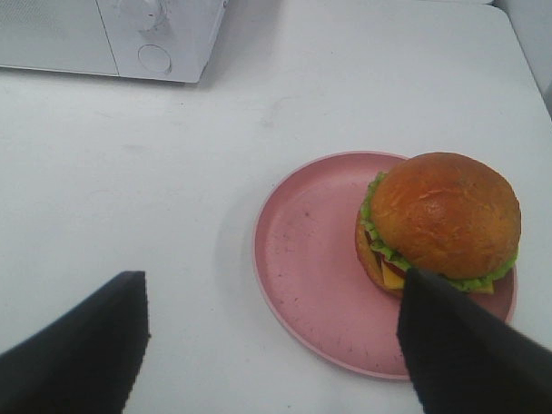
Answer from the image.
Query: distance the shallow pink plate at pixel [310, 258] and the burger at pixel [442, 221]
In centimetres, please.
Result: 12.8 cm.
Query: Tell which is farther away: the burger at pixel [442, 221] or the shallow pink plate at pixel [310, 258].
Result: The shallow pink plate.
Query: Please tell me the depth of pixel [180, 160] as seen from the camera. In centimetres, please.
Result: 46.4 cm.
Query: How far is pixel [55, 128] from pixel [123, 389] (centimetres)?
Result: 45.2 cm.
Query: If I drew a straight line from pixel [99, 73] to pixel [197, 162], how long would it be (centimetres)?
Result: 17.2 cm.
